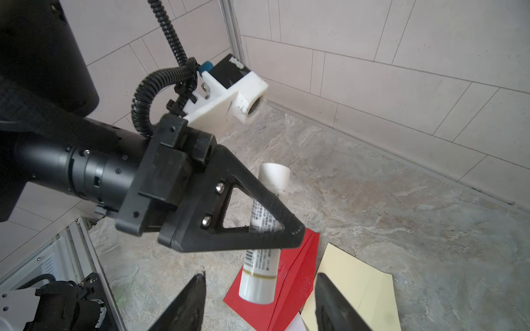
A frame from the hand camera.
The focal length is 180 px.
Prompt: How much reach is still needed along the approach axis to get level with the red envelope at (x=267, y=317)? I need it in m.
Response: 0.147 m

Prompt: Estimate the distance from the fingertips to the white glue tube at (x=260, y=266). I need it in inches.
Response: 1.2 in

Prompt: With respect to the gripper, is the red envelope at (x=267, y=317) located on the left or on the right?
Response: right

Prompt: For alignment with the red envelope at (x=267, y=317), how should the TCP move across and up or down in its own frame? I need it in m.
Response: right: 0.027 m, then down: 0.303 m

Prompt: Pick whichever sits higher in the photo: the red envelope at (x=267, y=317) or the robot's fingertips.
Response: the robot's fingertips

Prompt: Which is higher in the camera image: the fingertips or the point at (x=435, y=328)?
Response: the fingertips

